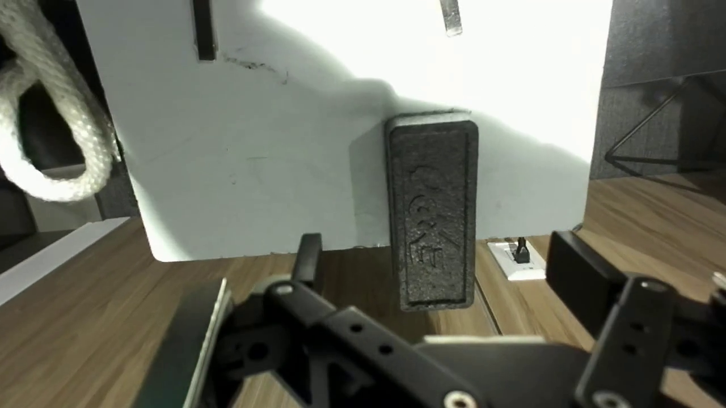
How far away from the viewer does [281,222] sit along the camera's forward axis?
0.282m

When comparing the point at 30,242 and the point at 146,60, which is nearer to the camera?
the point at 146,60

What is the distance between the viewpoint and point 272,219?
0.924 feet

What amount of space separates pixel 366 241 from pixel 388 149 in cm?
7.3

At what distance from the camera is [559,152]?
0.256 meters

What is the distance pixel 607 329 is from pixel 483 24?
0.627 feet

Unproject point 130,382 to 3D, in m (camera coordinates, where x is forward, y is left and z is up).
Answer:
(0.565, 0.314, -0.242)

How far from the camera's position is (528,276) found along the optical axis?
0.744m

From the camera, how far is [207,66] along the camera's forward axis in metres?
0.248

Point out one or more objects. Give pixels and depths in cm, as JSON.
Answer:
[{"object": "dark block", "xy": [434, 215], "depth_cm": 24.7}, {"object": "white outlet", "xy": [522, 271], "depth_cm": 76.2}, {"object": "white plate", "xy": [272, 158], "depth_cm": 26.7}]

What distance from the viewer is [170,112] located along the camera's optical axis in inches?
10.22

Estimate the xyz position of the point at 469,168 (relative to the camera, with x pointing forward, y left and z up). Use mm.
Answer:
(235, -61, 21)

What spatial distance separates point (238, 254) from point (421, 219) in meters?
0.132

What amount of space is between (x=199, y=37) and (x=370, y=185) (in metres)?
0.134

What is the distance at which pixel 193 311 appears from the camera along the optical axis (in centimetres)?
10.1

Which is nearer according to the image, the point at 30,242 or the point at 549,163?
the point at 549,163

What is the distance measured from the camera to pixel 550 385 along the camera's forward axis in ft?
0.274

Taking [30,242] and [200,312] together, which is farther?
[30,242]
